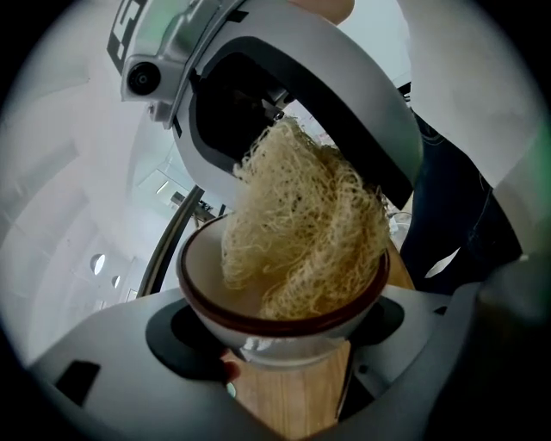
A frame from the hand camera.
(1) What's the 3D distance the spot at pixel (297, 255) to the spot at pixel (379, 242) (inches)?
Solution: About 1.4 in apart.
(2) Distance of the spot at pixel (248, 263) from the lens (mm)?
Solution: Around 66 mm.
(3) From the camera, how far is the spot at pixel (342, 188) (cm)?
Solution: Close to 4.8 cm.
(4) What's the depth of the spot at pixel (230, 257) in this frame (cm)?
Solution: The camera is 6.4 cm from the spot at pixel (230, 257).
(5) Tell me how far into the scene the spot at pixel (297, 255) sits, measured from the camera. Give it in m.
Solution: Close to 0.060 m.
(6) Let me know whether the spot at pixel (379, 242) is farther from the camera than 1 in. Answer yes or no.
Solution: yes
